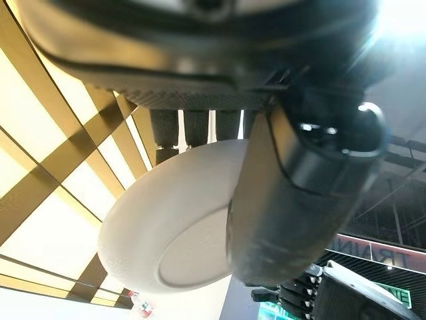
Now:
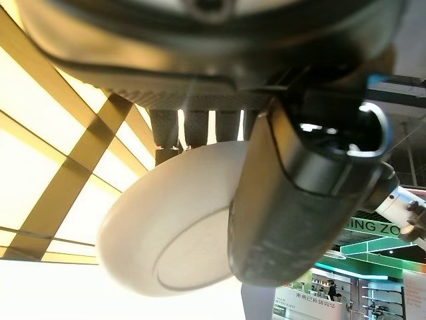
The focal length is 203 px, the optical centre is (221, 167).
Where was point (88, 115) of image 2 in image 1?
[74, 125]
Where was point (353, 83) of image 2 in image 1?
on the gripper
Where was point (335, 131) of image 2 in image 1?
on the gripper
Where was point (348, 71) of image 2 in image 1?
on the gripper
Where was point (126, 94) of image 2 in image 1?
on the gripper
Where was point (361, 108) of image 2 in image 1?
on the gripper
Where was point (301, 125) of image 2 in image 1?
on the gripper
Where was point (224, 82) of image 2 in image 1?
on the gripper
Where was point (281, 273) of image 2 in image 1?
on the gripper
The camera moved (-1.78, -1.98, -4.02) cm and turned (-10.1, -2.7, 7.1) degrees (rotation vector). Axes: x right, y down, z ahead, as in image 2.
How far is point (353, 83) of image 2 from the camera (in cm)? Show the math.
Same point in image 1: it moves with the camera, so can't triangulate
Estimated depth ≈ 5.1 cm
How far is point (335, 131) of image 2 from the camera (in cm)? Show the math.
Same point in image 1: it moves with the camera, so can't triangulate
Estimated depth ≈ 5.3 cm
